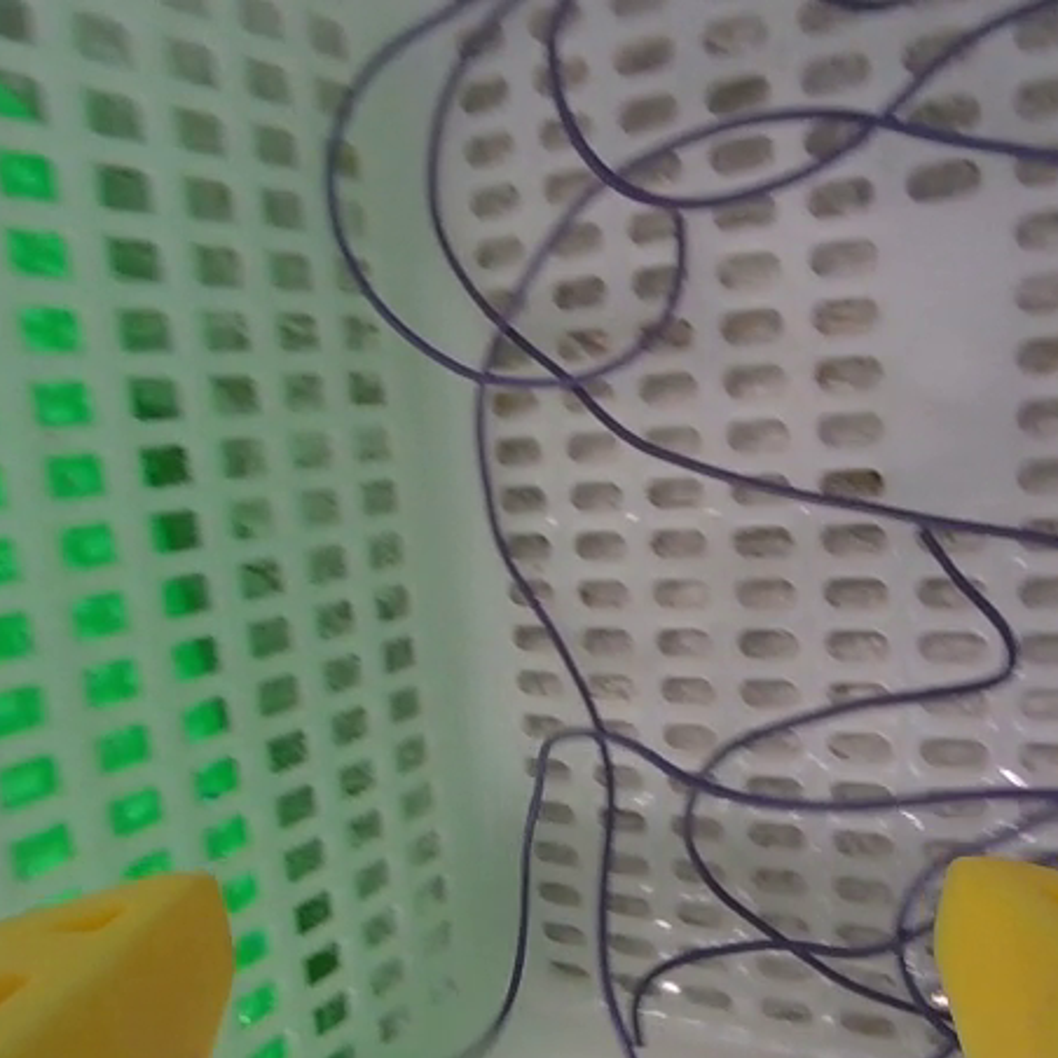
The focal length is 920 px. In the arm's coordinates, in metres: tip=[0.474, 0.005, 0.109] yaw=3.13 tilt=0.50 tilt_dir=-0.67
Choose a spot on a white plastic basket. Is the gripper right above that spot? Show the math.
White plastic basket: at (165, 607)
Going straight down, the gripper lands at: (757, 694)
Gap right in the picture ≈ -0.082 m
Gap up in the picture ≈ 0.022 m
Picture right, in the arm's axes = (cos(yaw), sin(yaw)) = (cos(3.13), sin(3.13)) = (-1.000, 0.012)
Picture up, in the arm's axes = (-sin(yaw), cos(yaw)) = (-0.012, -1.000)
Move = gap right * picture right + gap up * picture up = -0.082 * (-1.000, 0.012) + 0.022 * (-0.012, -1.000) = (0.082, -0.023) m
Target = tip + move = (0.474, 0.005) + (0.082, -0.023) = (0.556, -0.018) m
Length of the move = sqrt(0.082^2 + (-0.023)^2) = 0.085 m
Lined up (within 0.02 m)? 0.085 >= 0.02, so no
